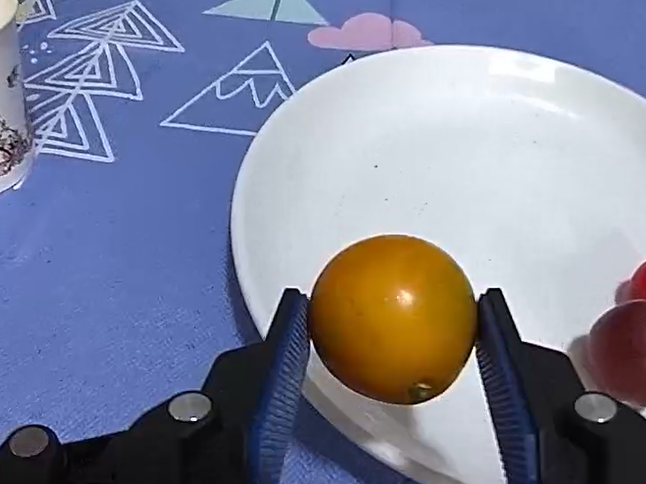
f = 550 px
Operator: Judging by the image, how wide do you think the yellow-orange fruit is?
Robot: approximately 3.5 centimetres
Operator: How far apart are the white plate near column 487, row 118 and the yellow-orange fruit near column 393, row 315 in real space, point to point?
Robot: approximately 21.5 centimetres
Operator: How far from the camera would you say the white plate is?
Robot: approximately 30.3 centimetres
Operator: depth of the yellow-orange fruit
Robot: approximately 10.3 centimetres
